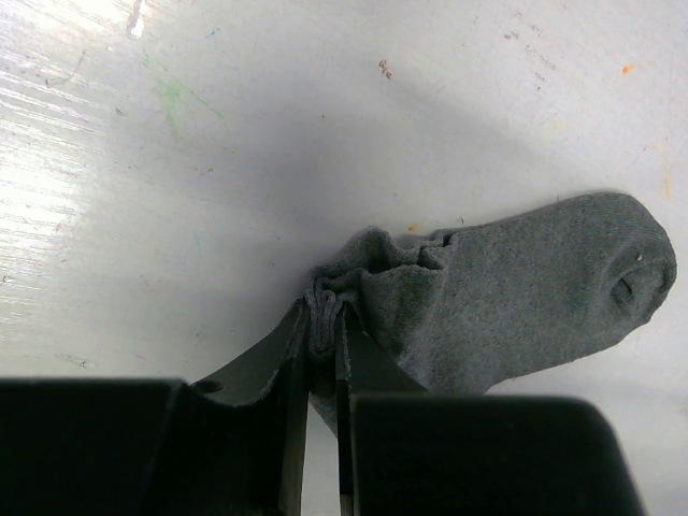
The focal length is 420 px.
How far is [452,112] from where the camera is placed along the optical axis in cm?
14.4

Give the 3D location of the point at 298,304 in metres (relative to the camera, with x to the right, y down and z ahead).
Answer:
(-0.014, 0.014, 0.136)

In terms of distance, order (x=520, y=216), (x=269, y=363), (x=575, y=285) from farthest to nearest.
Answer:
(x=575, y=285) > (x=520, y=216) > (x=269, y=363)

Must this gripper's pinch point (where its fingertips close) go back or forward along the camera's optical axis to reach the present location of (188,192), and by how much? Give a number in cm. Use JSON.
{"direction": "back", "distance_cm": 2.6}

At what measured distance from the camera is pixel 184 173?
0.396 feet

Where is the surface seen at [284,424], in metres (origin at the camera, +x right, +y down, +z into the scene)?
(-0.011, 0.032, 0.082)

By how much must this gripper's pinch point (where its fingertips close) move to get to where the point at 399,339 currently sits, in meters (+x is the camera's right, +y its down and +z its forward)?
(0.027, 0.012, 0.008)

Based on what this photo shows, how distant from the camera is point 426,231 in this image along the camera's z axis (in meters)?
0.160

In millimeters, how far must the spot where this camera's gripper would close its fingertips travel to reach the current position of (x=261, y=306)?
22

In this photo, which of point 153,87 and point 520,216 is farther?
point 520,216

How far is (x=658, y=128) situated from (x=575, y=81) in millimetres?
58

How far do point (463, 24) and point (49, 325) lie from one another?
0.158 m

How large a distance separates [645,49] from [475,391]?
0.159 meters

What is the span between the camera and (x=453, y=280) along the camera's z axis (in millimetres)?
169

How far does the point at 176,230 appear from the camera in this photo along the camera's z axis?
12.6 centimetres

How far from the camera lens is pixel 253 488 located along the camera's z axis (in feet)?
0.212

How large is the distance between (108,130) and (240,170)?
3.6 centimetres

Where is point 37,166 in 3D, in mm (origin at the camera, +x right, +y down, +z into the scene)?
(-79, -24, 107)

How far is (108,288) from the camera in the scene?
0.410 feet

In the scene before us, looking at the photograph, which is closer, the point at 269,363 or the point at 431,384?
the point at 269,363

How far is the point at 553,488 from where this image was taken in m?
0.029

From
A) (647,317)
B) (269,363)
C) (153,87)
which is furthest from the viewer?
(647,317)

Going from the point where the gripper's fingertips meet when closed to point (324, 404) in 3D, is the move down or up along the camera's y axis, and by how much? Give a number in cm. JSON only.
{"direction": "down", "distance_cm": 3.2}

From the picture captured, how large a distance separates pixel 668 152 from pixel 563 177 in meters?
0.062

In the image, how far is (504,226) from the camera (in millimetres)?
170

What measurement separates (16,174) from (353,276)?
3.92 inches
